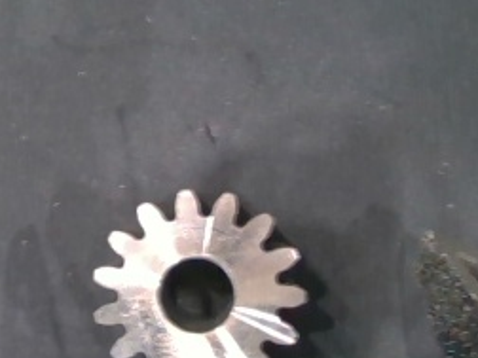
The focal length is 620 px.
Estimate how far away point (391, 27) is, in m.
0.137
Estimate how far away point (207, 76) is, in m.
0.142
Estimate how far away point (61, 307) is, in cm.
15.0
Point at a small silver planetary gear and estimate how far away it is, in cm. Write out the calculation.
Location: (203, 294)
Opposite edges: (118, 294), (306, 294)
Apparent size = 306 - 118 = 188 px
Real size ≈ 3.7 cm
Distance = focal length × real size / apparent size = 620 × 3.7 / 188 = 12.2 cm
